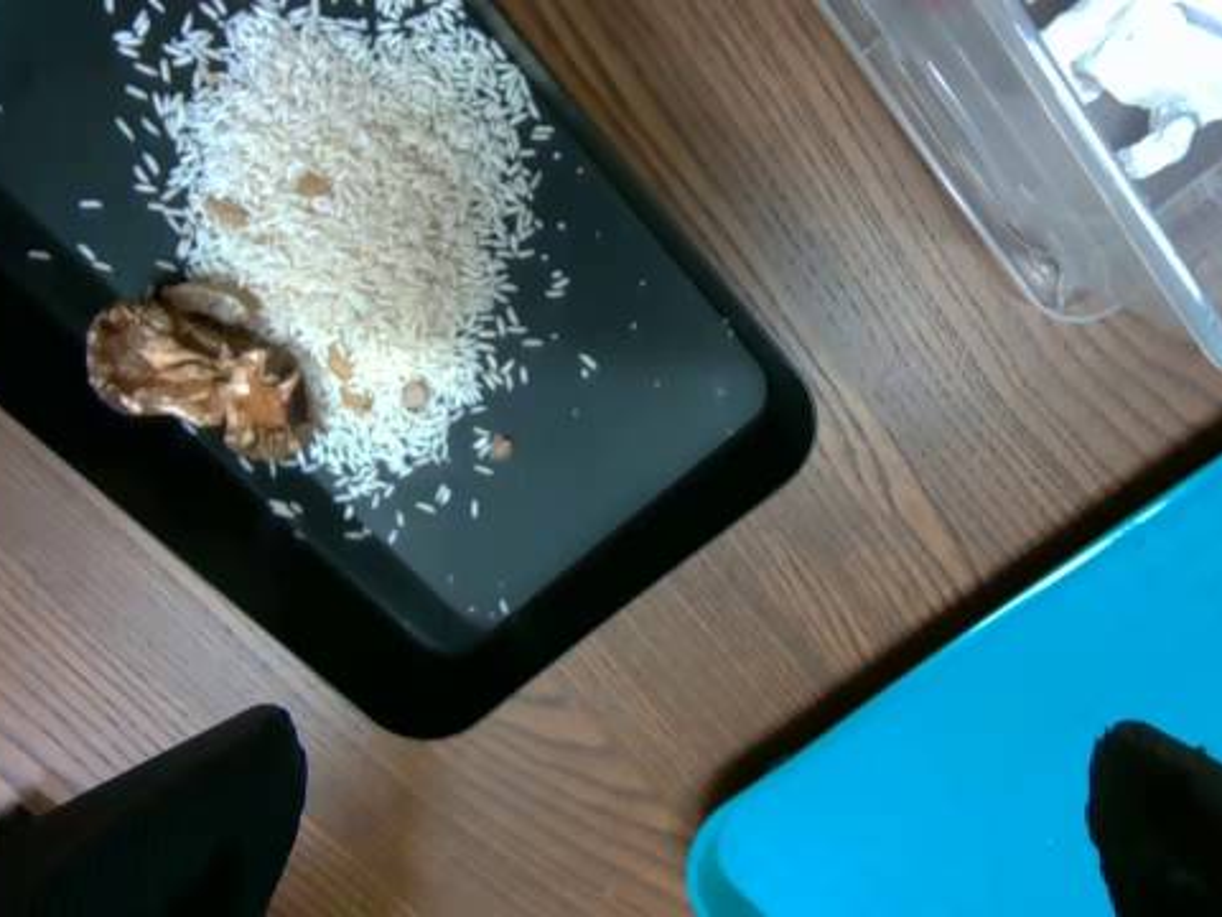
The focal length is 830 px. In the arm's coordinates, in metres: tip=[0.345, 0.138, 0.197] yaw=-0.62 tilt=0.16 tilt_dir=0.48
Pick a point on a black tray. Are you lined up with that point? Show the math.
Black tray: pixel (660, 444)
Spot straight below the gripper: (658, 378)
Error right in the picture ≈ 0.000 m
Error up in the picture ≈ -0.024 m
Picture right, in the arm's axes = (cos(yaw), sin(yaw)) = (cos(-0.62), sin(-0.62)) = (0.814, -0.581)
Picture up, in the arm's axes = (-sin(yaw), cos(yaw)) = (0.581, 0.814)
Move = error right × picture right + error up × picture up = 0.000 × (0.814, -0.581) + (-0.024) × (0.581, 0.814) = (-0.014, -0.020) m
New position = tip + move = (0.345, 0.138) + (-0.014, -0.020) = (0.331, 0.118) m
Length of the move = √((-0.014)² + (-0.020)²) = 0.024 m
Lined up (within 0.02 m)? 0.024 ≥ 0.02, so no
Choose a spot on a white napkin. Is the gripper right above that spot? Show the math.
White napkin: pixel (1192, 59)
Spot straight below the gripper: (658, 378)
Error right in the picture ≈ 0.148 m
Error up in the picture ≈ 0.098 m
Picture right, in the arm's axes = (cos(yaw), sin(yaw)) = (cos(-0.62), sin(-0.62)) = (0.814, -0.581)
Picture up, in the arm's axes = (-sin(yaw), cos(yaw)) = (0.581, 0.814)
Move = error right × picture right + error up × picture up = 0.148 × (0.814, -0.581) + 0.098 × (0.581, 0.814) = (0.177, -0.006) m
New position = tip + move = (0.345, 0.138) + (0.177, -0.006) = (0.522, 0.132) m
Length of the move = √(0.177² + (-0.006)²) = 0.177 m
Lined up (within 0.02 m)? 0.177 ≥ 0.02, so no
